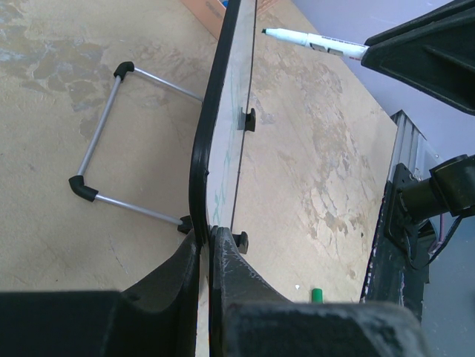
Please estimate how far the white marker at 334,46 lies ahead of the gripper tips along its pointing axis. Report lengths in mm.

134 mm

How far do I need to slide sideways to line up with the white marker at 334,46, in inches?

Right by 3.2 in

